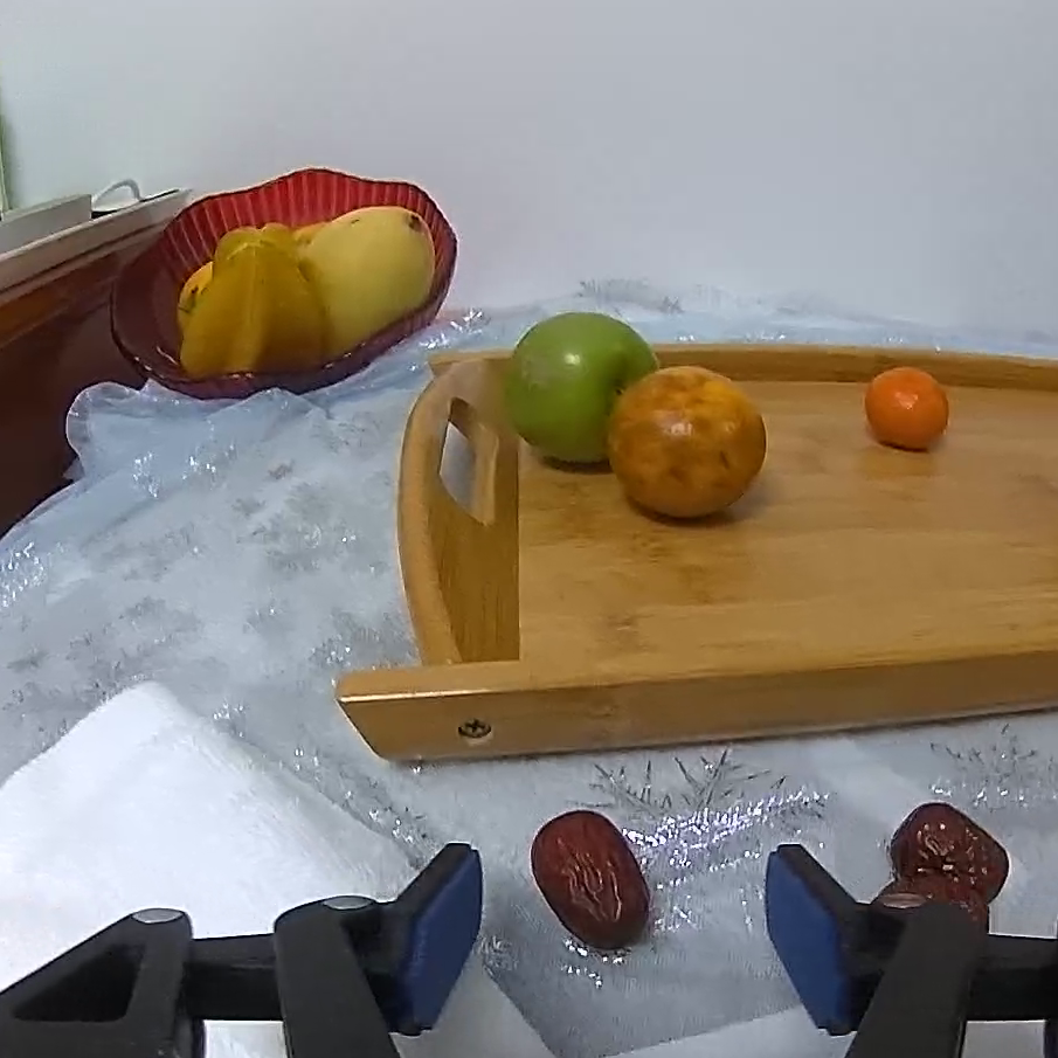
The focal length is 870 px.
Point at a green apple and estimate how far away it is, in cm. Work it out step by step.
Location: (574, 382)
Opposite edges: (535, 451), (608, 315)
Span in pixels = sqrt((608 - 535)^2 + (451 - 315)^2) = 154 px
True span: about 5.8 cm
Depth = focal length * true span / span in pixels = 870 * 5.8 / 154 = 32.8 cm
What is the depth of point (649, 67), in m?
0.583
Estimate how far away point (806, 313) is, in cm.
67.0
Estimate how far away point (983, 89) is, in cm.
58.9
